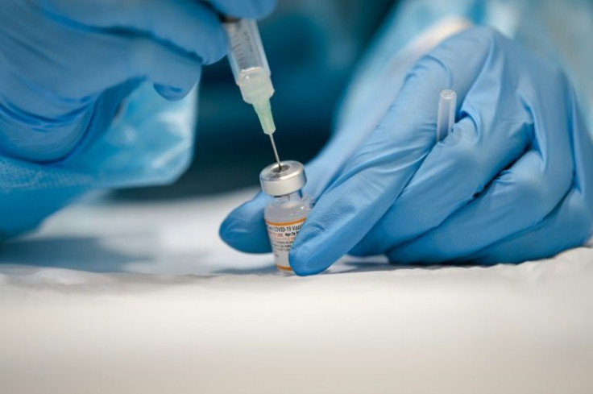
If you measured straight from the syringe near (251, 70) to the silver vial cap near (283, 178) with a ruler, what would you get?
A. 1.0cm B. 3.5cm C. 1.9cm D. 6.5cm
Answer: B. 3.5cm
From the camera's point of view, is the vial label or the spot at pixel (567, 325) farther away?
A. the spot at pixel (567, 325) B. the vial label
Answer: B. the vial label
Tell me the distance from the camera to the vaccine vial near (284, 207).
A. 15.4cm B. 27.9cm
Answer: B. 27.9cm
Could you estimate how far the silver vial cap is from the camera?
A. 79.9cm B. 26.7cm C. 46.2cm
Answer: B. 26.7cm
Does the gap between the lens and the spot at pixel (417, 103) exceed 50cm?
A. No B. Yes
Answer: A. No
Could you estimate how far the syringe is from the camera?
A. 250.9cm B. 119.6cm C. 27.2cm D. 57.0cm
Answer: C. 27.2cm
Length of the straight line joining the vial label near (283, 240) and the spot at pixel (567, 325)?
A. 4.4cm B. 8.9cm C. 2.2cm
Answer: B. 8.9cm
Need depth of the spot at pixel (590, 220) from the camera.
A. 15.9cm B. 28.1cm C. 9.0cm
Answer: B. 28.1cm
